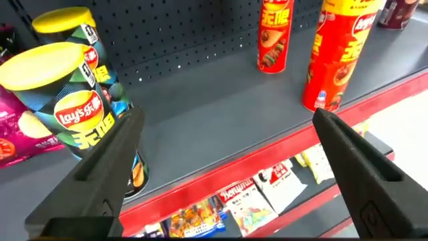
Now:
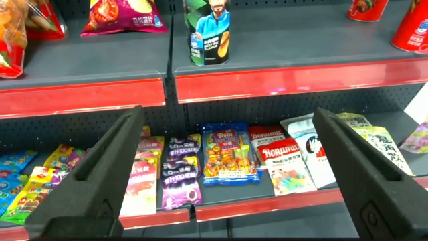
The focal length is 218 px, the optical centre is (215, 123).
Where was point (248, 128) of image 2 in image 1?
hidden
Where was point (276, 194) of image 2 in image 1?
[243, 234]
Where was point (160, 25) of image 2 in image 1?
hidden
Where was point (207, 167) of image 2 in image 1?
[172, 230]
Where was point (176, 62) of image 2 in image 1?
hidden
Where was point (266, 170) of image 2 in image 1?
[229, 211]
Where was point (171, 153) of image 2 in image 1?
hidden
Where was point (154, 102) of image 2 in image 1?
out of view
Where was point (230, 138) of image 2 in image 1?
hidden
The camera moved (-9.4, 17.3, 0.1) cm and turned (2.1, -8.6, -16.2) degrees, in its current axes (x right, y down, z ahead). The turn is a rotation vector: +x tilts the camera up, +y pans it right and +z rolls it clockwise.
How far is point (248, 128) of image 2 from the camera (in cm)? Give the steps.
In image 1: hidden, so can't triangulate
Depth ≈ 80.2 cm
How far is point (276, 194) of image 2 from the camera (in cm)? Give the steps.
In image 1: (243, 234)
Lens distortion: small
Without the rotation = (243, 234) rotated by (-2.1, 8.6, 16.2) degrees = (243, 255)
Disparity in y = 255 - 194 = 61 px
Pixels from centre = 255 - 123 = 132 px
Depth = (focal length * move down - pixels from centre * move ahead) / disparity = (218 * 17.3 - 132 * 0.1) / 61 = (3771.4 - 13.2) / 61 = 3758.2 / 61 = 61.6 cm
